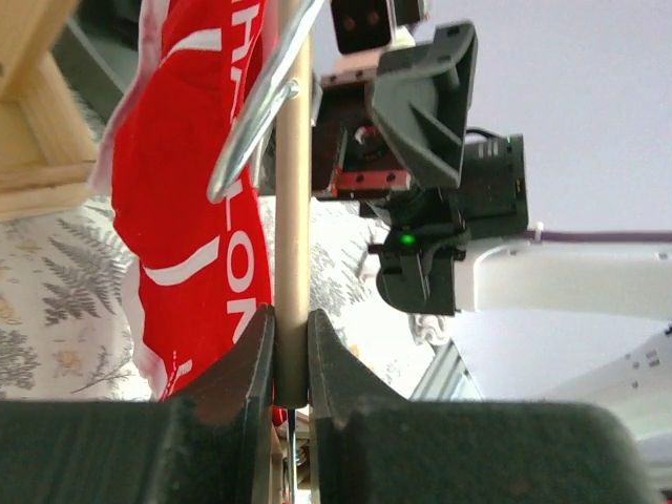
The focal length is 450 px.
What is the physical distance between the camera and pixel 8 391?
10.92 inches

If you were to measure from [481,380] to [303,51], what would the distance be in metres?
0.81

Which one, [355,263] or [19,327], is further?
[355,263]

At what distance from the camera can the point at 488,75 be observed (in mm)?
685

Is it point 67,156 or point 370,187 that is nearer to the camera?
point 370,187

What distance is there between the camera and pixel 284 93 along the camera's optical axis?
12.7 cm

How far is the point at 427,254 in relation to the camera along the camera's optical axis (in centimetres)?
35.7

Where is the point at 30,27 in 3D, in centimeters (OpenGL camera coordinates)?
(-21.0, 15.4, -29.3)

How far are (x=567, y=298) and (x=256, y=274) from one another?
0.28 m

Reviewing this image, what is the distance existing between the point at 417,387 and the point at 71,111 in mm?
570

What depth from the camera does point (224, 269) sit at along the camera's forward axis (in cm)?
17.2

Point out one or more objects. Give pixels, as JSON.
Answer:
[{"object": "hanger", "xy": [292, 209]}]

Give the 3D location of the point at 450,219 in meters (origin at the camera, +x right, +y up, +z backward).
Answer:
(0.087, 0.024, -0.354)

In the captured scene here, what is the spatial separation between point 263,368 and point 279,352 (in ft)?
0.11

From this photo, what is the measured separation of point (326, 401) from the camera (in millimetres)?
74

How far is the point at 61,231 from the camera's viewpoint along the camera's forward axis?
0.34 metres

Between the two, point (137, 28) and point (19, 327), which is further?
point (137, 28)

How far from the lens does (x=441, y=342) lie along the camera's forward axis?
79.0 cm
